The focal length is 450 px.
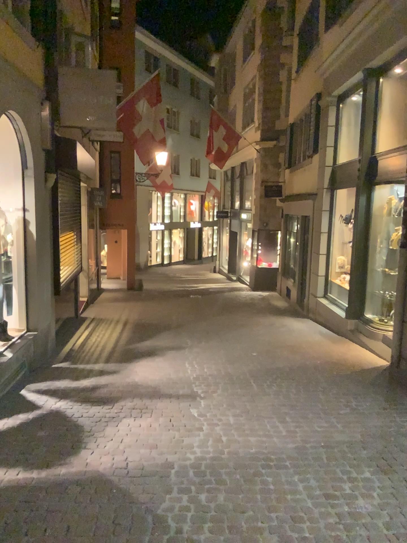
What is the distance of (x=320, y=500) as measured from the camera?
2.84m

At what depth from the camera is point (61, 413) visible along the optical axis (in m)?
4.06

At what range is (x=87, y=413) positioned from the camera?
4.09 m

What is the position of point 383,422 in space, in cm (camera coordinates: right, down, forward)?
(165, 142, 412)

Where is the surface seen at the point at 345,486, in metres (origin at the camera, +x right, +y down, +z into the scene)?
(0.95, 1.47, 3.02)

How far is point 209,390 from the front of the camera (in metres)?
4.86

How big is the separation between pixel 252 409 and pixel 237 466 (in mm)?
1160

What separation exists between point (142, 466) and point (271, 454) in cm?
99

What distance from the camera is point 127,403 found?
4379mm

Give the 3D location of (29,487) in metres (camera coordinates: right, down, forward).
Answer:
(-1.09, 1.41, 2.86)

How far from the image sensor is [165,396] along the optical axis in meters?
4.61

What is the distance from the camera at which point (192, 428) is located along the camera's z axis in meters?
3.86

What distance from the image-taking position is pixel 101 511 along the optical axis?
2648mm

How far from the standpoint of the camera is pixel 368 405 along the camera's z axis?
14.9 ft
